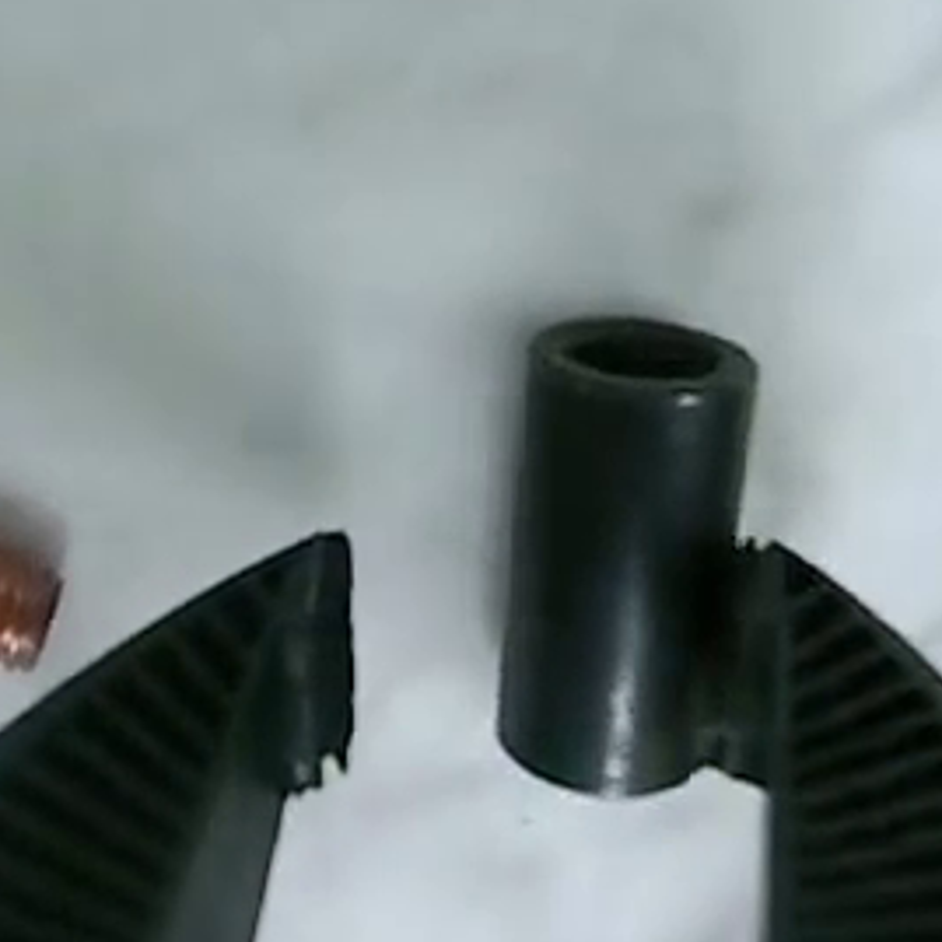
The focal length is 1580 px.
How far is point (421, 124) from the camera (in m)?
0.121
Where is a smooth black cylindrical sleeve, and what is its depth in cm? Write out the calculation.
Location: (621, 548)
Edge pixels: (606, 797), (643, 318)
Size in the image = sqrt((643 - 606)^2 + (797 - 318)^2) = 480 px
Physical size ≈ 3.7 cm
Distance = focal length * physical size / size in the image = 1580 * 3.7 / 480 = 12.2 cm
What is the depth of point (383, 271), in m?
0.124
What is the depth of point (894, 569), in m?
0.133
